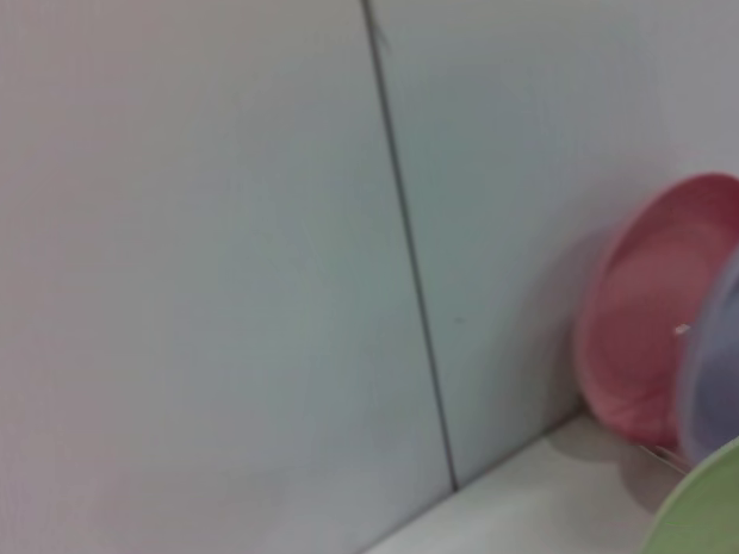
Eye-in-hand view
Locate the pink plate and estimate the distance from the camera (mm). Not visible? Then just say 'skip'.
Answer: 657,311, 534 mm
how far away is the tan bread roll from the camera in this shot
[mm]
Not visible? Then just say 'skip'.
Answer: skip
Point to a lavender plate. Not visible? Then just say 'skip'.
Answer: 719,359
